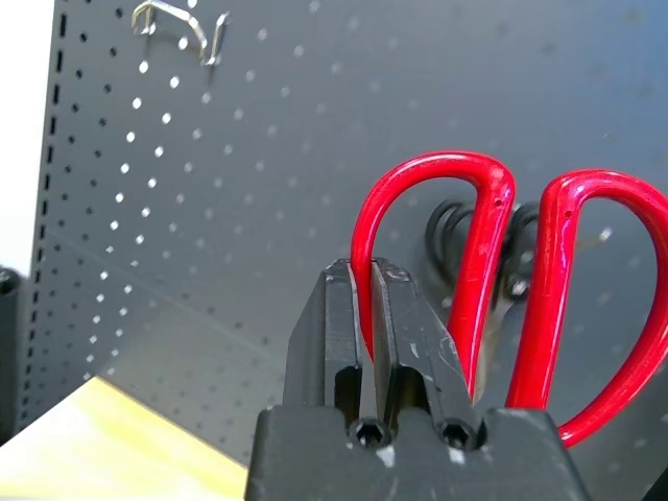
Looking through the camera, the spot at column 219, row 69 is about 25 centimetres away.
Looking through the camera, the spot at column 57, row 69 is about 29 centimetres away.
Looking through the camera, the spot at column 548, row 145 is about 21 centimetres away.
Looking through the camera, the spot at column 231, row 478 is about 35 centimetres away.
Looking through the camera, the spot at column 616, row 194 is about 10 centimetres away.
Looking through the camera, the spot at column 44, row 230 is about 34 centimetres away.
